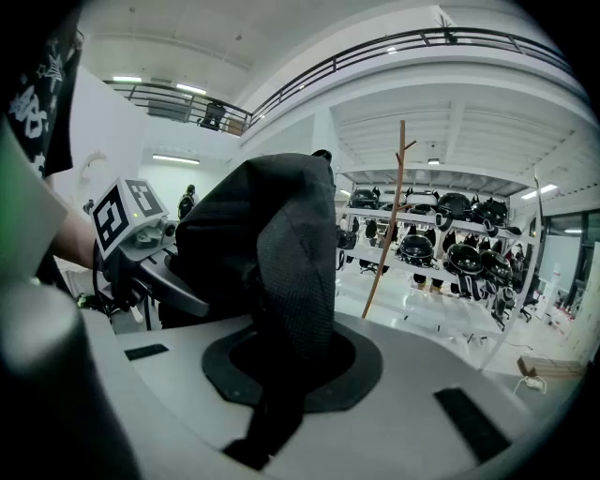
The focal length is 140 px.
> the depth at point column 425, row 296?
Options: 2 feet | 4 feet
4 feet
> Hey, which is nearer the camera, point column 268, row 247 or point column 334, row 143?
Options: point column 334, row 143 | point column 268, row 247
point column 268, row 247
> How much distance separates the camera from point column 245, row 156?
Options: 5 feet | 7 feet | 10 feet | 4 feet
10 feet
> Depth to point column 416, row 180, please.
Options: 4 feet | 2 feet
4 feet
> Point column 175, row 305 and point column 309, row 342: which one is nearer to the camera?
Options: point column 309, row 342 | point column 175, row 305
point column 309, row 342
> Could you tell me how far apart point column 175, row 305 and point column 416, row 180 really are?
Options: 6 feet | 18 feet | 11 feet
6 feet
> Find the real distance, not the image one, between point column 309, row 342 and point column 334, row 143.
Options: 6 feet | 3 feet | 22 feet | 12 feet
6 feet
